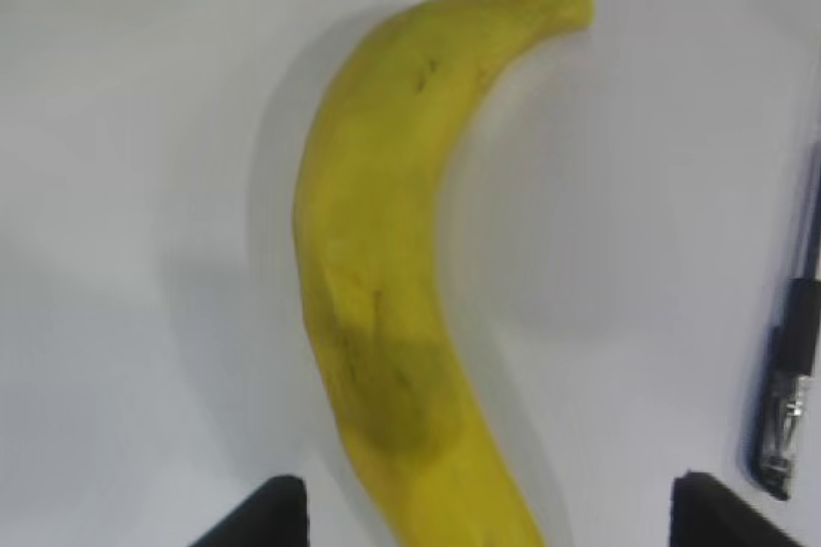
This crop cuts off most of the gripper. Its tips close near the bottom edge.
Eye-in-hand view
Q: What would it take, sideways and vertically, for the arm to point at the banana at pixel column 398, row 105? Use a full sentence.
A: To aim the arm at the banana at pixel column 398, row 105, jog it 22mm to the left and 60mm up.
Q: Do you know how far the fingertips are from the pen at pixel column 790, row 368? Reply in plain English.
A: Straight-line range from the fingertips to the pen at pixel column 790, row 368: 139mm.
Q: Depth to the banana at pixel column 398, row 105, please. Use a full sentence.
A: The distance between the lens and the banana at pixel column 398, row 105 is 179mm.
